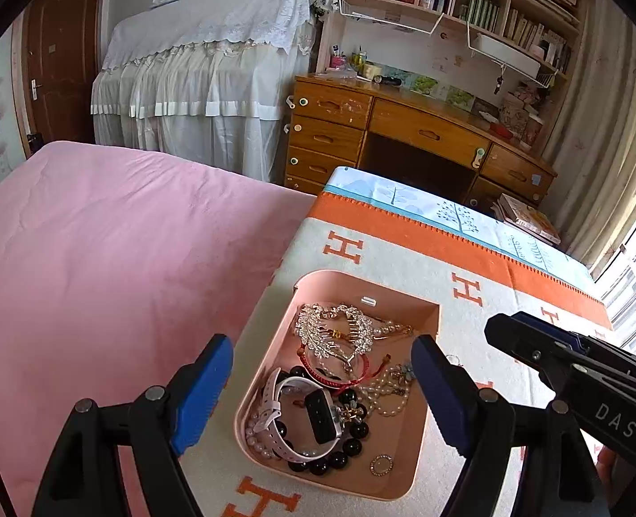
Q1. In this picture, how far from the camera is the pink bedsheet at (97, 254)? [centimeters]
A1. 43.5 centimeters

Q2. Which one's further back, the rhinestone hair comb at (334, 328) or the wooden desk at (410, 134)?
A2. the wooden desk

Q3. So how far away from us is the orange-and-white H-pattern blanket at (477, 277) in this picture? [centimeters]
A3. 34.2 centimeters

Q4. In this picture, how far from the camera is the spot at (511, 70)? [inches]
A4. 36.5 inches

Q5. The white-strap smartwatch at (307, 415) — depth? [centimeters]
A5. 19.4 centimeters

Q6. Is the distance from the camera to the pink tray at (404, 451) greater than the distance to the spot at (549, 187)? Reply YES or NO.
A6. NO

